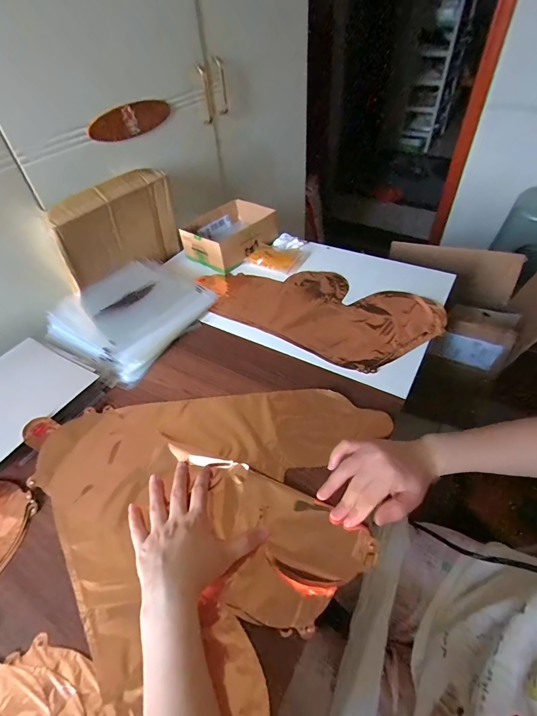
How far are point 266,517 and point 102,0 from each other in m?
0.968

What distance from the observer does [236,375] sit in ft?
1.746

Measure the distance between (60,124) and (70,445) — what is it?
83.6cm

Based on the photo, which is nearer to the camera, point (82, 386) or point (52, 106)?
point (82, 386)

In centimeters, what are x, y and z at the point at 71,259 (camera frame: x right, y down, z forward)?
(-34.0, -17.0, 59.1)

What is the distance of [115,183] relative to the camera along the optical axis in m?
0.614

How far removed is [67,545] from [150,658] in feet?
0.555

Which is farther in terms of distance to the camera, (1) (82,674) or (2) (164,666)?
(1) (82,674)

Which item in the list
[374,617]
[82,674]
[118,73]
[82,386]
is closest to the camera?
[82,674]

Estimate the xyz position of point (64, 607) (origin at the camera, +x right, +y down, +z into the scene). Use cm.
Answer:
(-20.1, 24.6, 33.7)

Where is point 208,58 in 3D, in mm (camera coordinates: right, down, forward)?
(-128, -645, 738)

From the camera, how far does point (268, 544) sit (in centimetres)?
35.9

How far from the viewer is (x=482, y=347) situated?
0.702m

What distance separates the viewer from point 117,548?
14.65 inches

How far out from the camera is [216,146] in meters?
0.821

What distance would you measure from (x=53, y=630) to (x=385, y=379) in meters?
0.479

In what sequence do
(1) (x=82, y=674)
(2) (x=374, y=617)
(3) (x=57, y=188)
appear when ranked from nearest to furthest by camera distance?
1. (1) (x=82, y=674)
2. (2) (x=374, y=617)
3. (3) (x=57, y=188)

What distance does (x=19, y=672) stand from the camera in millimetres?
306

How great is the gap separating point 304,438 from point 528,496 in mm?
353

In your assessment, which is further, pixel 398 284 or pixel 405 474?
pixel 398 284

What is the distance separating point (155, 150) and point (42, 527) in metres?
0.730

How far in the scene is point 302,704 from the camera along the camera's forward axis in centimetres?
38.0

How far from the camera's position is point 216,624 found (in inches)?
12.71
